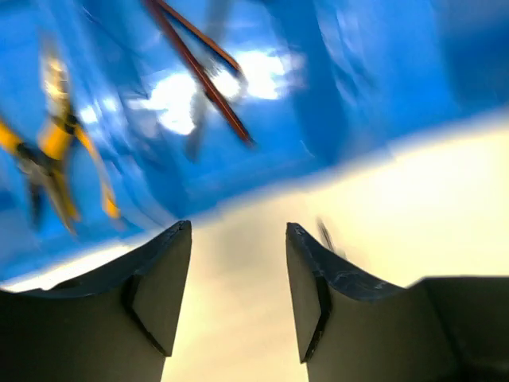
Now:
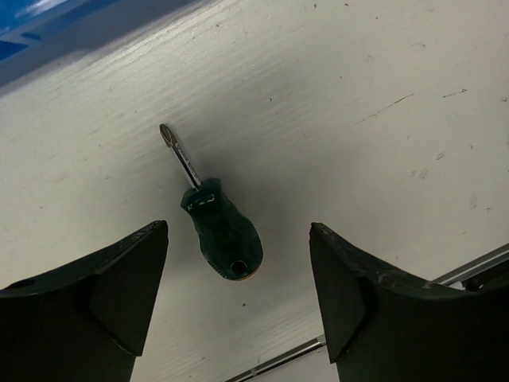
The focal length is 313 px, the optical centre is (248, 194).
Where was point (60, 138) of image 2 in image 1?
[270, 227]
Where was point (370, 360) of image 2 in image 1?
on the gripper
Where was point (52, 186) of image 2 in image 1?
[256, 251]
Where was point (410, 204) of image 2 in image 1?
hidden
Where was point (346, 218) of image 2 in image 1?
hidden
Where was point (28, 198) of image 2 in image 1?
[241, 255]
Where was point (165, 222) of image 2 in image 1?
on the gripper
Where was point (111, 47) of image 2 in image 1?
[309, 187]
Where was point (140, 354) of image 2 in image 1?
on the gripper
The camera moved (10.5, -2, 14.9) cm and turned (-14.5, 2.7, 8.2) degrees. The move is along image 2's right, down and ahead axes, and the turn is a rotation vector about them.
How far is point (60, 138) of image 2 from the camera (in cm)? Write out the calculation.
Same point in image 1: (270, 227)
Lens distortion: small
With the camera's turn undone = (270, 227) rotated by (14.5, -2.7, -8.2) degrees = (254, 145)
Disparity in x = 254 - 60 = 194 px
Pixels from centre = 254 - 248 = 6 px
Depth = (focal length · move right - pixels from centre · move ahead) / disparity = (313 · 10.5 - 6 · 14.9) / 194 = (3286.5 - 89.4) / 194 = 3197.1 / 194 = 16.5 cm
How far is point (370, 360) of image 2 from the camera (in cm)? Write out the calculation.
Same point in image 1: it moves with the camera, so can't triangulate
Estimated depth ≈ 7.6 cm
